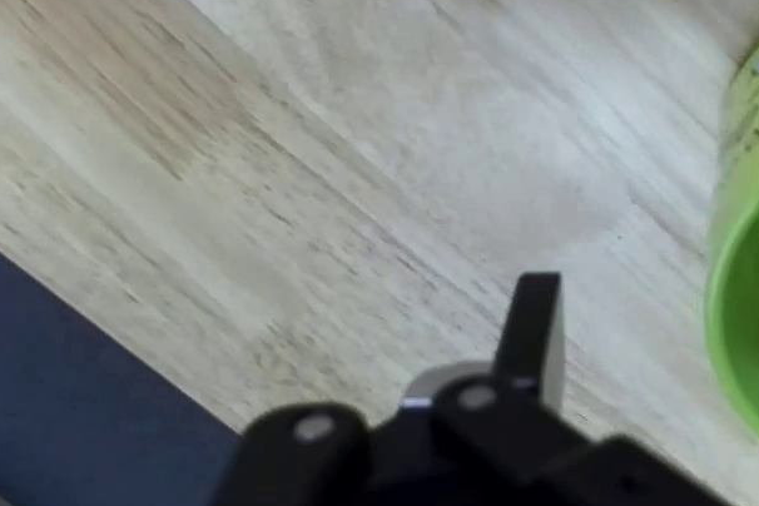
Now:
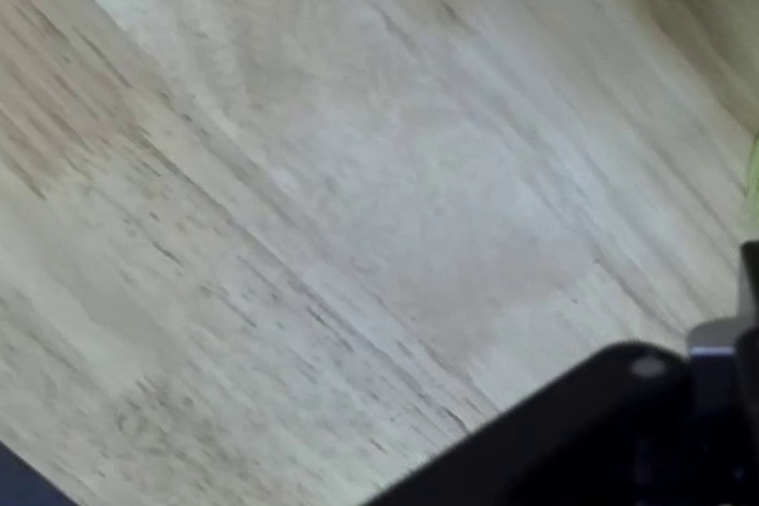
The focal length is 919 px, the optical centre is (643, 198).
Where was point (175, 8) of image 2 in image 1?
[265, 12]
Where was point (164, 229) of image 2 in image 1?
[275, 197]
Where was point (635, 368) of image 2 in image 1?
on the gripper
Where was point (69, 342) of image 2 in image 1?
[210, 295]
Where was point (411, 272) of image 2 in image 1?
[477, 220]
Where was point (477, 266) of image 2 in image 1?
[532, 211]
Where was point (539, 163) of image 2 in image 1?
[575, 119]
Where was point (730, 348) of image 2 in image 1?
on the gripper
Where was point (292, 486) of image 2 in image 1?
hidden
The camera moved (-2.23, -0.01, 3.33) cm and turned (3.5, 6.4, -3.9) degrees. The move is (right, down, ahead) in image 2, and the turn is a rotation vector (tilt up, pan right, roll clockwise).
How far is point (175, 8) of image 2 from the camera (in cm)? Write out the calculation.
Match in image 1: (265, 12)
Lens distortion: small
With the camera's turn undone = (265, 12) rotated by (-3.5, -6.4, 3.9) degrees = (157, 32)
Parallax in y = 32 − 8 = 24 px
Pixels from centre = 32 − 198 = -166 px
Depth = (focal length × move down − pixels from centre × move ahead) ÷ parallax = (919 × (-0.01) − (-166) × 3.33) ÷ 24 = (-9.19 − (-552.78)) ÷ 24 = 543.59 ÷ 24 = 22.6 cm
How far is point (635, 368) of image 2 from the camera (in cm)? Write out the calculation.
Match in image 1: it moves with the camera, so can't triangulate
Depth ≈ 11.8 cm
